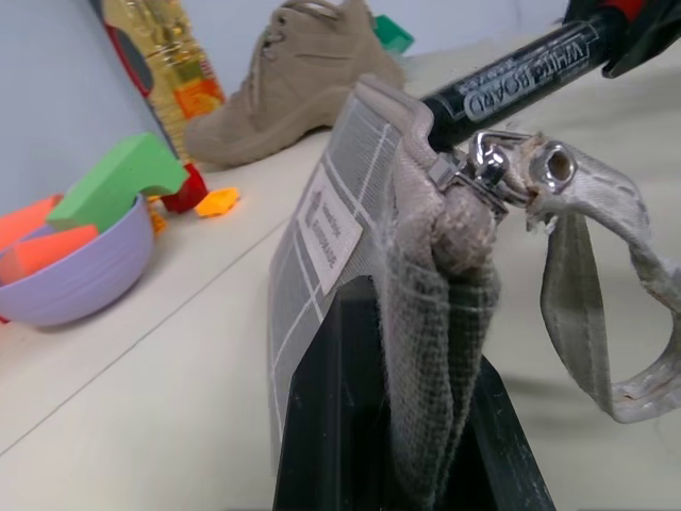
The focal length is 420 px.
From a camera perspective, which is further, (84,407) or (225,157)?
(225,157)

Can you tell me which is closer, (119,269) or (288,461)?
(288,461)

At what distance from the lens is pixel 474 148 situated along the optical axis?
61mm

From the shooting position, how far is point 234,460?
15.9 cm

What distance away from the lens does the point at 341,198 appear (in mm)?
142

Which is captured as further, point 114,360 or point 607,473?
point 114,360

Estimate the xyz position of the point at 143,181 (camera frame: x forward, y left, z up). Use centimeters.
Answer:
(33.6, 15.8, 6.2)

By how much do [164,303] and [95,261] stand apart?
52 millimetres

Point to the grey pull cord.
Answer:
(596, 309)

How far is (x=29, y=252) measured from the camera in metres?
0.261

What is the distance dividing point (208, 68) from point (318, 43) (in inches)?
7.92

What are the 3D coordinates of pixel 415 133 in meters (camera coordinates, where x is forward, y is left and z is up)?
(0.081, -0.015, 0.024)

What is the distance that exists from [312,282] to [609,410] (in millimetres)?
90

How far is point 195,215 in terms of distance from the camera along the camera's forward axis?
1.340ft

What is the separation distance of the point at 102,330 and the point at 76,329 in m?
0.032

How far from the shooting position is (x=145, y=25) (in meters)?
0.508

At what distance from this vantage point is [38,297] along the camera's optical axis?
0.879 feet

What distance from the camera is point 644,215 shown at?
6.7 cm
